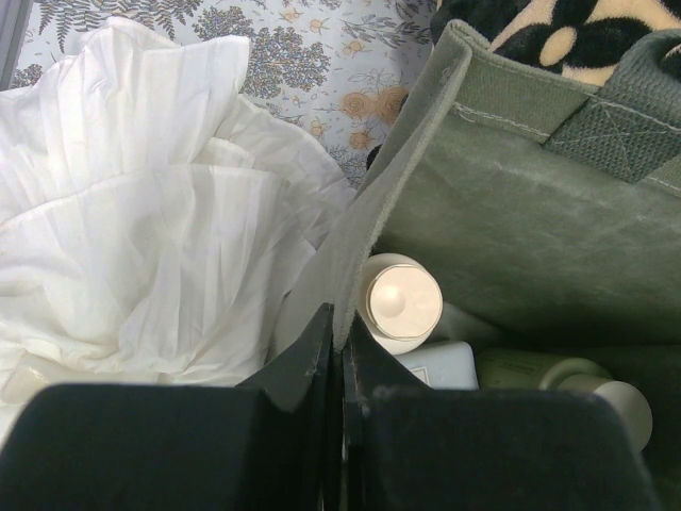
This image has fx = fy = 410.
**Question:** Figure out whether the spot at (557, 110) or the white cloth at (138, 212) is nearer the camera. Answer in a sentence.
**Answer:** In the comparison between the white cloth at (138, 212) and the spot at (557, 110), the closer to the camera is the spot at (557, 110).

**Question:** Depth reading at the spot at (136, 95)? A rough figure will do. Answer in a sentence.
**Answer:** The estimated depth of the spot at (136, 95) from the camera is 14 inches.

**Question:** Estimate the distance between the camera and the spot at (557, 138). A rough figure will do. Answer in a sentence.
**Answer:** The camera is separated from the spot at (557, 138) by 5 inches.

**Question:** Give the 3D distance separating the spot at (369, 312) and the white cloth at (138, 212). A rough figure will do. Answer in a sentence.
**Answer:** Measured point to point, the spot at (369, 312) and the white cloth at (138, 212) are 8 inches apart.

